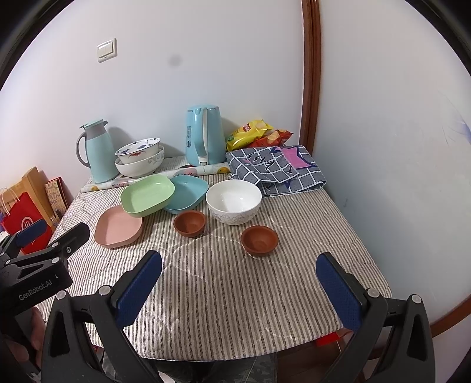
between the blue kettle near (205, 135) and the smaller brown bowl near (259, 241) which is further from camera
The blue kettle

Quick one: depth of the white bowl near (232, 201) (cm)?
45cm

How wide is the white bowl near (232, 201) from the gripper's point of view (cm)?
12cm

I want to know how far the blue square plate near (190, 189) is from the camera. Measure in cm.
51cm

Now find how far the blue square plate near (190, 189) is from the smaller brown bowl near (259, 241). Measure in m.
0.26m

